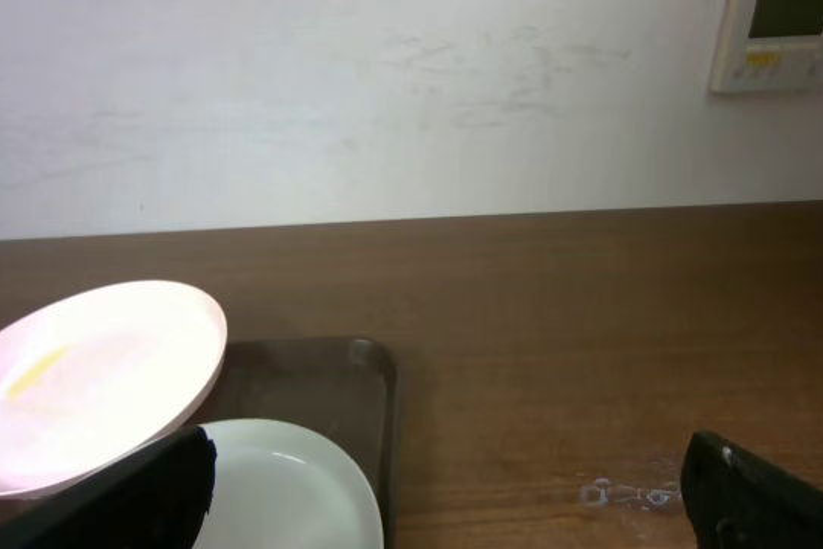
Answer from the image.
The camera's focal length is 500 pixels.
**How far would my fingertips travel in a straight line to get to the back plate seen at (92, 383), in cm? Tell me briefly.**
My estimate: 38.6cm.

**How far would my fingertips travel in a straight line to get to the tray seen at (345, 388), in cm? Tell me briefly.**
My estimate: 27.7cm.

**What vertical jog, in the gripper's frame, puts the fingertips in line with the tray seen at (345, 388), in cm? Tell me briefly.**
The gripper should go 15.3cm down.

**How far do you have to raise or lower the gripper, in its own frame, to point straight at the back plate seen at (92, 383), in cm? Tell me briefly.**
You'd move 15.9cm down.

